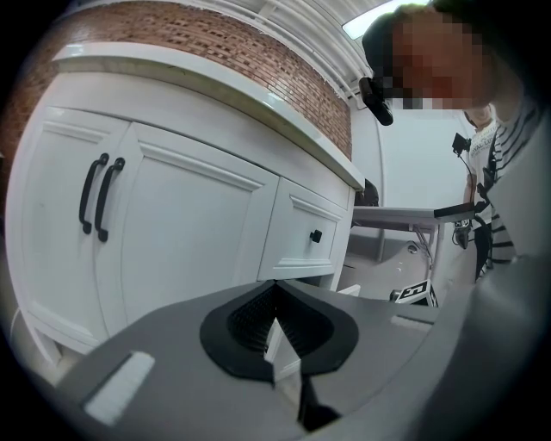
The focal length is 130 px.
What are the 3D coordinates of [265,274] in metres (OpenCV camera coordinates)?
(-0.021, 0.114, 0.256)

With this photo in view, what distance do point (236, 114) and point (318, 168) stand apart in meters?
0.234

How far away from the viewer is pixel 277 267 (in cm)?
27.3

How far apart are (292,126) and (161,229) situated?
299mm

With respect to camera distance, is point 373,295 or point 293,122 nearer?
point 293,122

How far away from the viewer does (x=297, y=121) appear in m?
0.231

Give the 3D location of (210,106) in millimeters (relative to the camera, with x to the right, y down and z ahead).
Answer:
(-116, -201, 173)

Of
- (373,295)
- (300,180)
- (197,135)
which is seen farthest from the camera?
(373,295)

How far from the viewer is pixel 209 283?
0.654 feet

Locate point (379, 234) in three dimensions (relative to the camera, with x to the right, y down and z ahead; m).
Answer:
(0.955, 0.144, 1.010)

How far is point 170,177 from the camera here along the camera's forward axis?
0.519 ft

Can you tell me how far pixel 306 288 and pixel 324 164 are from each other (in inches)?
13.63

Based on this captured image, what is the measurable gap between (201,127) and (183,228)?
0.550 ft

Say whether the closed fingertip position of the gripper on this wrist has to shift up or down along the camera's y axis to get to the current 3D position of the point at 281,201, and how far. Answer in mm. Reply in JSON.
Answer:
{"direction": "up", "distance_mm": 89}

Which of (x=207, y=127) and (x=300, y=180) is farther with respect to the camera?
(x=300, y=180)

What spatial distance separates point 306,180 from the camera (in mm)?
304

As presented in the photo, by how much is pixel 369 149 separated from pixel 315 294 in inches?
70.93

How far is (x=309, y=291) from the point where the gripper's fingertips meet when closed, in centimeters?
2.9

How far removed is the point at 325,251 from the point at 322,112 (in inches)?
56.24

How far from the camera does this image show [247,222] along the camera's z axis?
9.10 inches

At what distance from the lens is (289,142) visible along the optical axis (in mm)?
270

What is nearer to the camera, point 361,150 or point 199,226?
point 199,226

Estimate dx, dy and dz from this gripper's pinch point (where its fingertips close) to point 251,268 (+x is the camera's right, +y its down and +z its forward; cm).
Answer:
(-5.4, 4.2, 13.0)

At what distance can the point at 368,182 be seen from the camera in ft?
2.692

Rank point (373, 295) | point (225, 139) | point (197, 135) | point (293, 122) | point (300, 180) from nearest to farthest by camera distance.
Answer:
point (197, 135) < point (225, 139) < point (293, 122) < point (300, 180) < point (373, 295)

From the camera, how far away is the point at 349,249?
47.63 inches

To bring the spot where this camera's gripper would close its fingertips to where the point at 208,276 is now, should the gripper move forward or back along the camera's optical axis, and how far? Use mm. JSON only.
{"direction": "forward", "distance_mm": 89}
